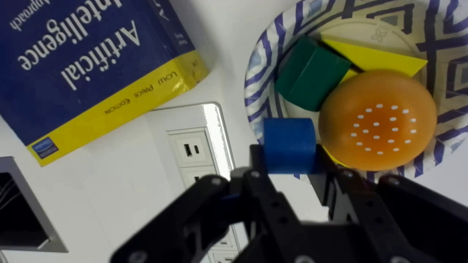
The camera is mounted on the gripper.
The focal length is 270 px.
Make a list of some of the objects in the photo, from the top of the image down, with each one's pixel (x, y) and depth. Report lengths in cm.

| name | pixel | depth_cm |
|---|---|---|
| blue patterned plate | [436, 31] | 16.1 |
| yellow triangular block | [366, 58] | 17.3 |
| blue yellow book | [72, 72] | 20.5 |
| green block | [311, 72] | 17.5 |
| orange toy bun | [378, 119] | 16.3 |
| white power outlet panel | [191, 149] | 26.1 |

